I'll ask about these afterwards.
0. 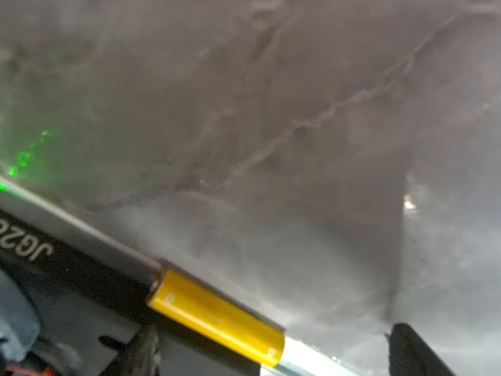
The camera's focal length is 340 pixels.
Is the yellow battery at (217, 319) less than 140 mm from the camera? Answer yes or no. yes
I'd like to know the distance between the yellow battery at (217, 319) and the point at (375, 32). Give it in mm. 83 mm
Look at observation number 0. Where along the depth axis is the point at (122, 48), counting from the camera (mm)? 66 mm
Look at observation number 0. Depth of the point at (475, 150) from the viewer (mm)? 68 mm
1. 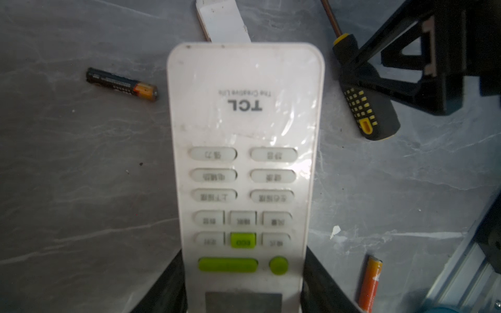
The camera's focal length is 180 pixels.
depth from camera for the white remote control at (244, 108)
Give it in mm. 63 mm
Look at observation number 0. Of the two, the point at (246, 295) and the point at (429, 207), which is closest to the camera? the point at (429, 207)
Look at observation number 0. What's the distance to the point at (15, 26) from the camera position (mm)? 66 mm
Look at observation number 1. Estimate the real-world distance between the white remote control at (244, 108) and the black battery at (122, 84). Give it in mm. 106 mm
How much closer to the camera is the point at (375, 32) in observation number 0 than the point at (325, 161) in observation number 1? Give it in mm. 105 mm
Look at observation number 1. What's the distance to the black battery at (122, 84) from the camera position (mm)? 120 mm
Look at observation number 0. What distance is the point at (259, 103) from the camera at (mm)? 69 mm
